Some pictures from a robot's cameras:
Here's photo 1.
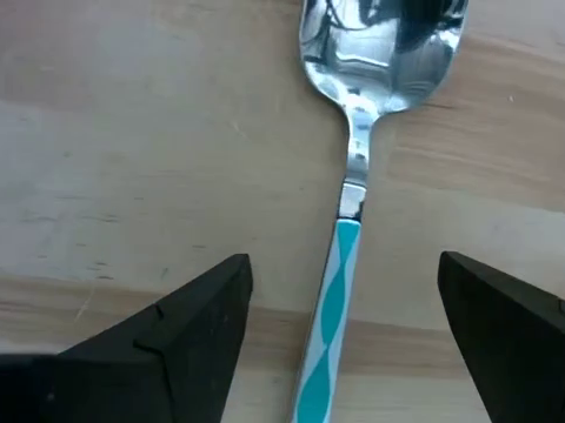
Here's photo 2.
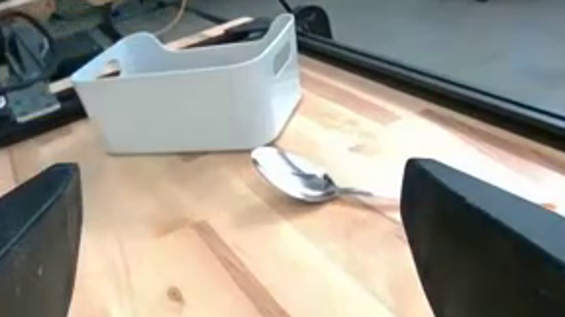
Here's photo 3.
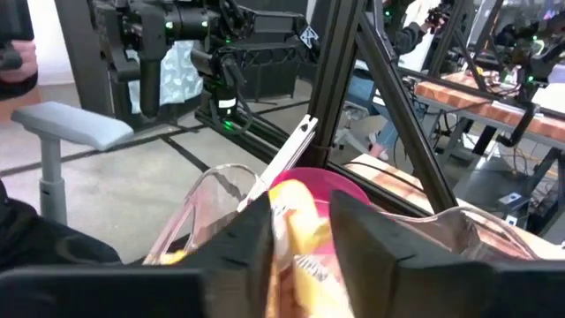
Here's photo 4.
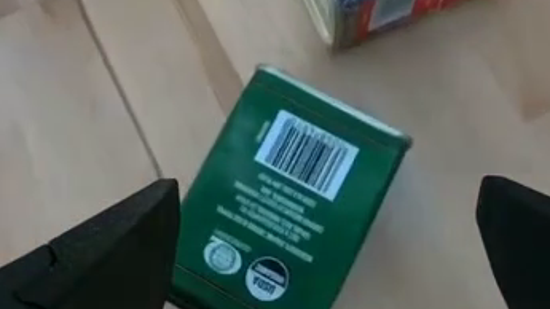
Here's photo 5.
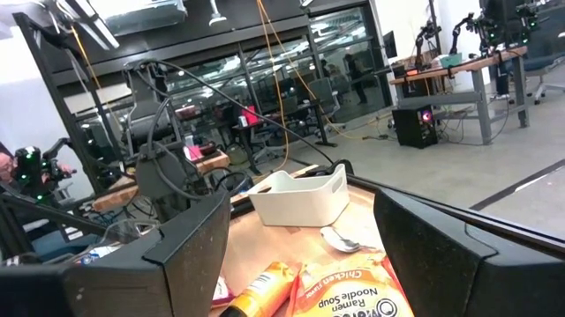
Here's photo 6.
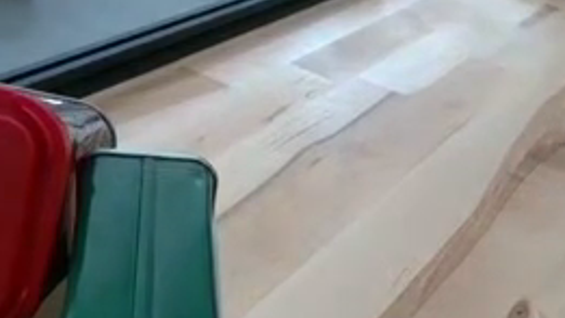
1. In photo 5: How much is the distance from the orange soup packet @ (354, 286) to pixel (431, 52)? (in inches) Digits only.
151.9
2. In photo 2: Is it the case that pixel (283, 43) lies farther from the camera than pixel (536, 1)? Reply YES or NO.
NO
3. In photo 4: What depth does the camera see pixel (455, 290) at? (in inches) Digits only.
7.5
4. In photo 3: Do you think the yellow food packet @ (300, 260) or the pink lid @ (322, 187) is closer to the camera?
yellow food packet
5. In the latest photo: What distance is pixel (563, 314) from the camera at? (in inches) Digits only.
11.2
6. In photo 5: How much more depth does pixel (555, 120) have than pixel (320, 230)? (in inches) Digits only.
95.6
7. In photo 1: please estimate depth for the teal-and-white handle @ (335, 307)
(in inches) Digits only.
4.3
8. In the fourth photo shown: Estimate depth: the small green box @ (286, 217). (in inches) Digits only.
6.7
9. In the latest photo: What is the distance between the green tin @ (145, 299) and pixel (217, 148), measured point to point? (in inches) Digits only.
10.5
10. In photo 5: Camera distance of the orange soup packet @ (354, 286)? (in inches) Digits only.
12.5
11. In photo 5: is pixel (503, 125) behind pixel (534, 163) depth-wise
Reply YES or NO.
YES
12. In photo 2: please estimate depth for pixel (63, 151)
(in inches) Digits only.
24.9
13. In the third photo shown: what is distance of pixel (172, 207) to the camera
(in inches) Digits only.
60.9
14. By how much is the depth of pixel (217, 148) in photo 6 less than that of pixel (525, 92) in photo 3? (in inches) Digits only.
28.0
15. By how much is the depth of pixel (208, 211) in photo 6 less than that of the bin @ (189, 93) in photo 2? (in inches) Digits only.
15.6
